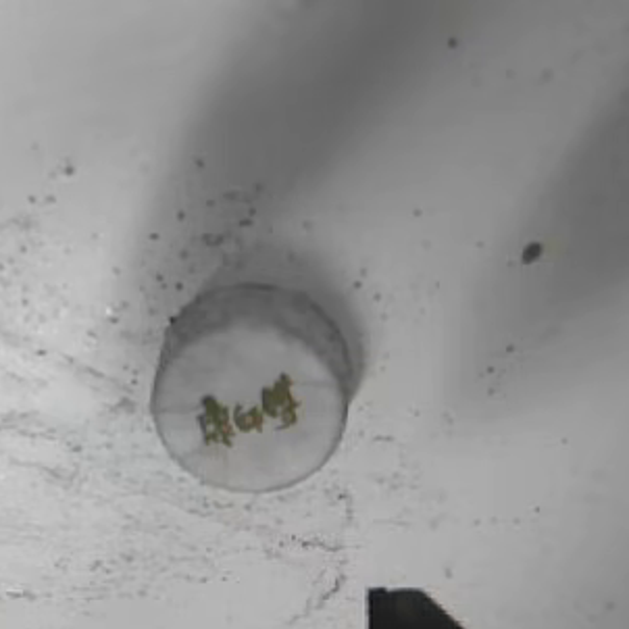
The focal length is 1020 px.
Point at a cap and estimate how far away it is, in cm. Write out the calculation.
Pixel: (248, 388)
Edge pixels: (232, 490), (273, 286)
Span in the image = sqrt((273 - 232)^2 + (490 - 286)^2) = 208 px
True span: about 3.1 cm
Distance = focal length * true span / span in the image = 1020 * 3.1 / 208 = 15.2 cm
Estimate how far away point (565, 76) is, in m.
0.128
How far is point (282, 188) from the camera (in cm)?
14.1
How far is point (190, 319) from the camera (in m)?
0.148
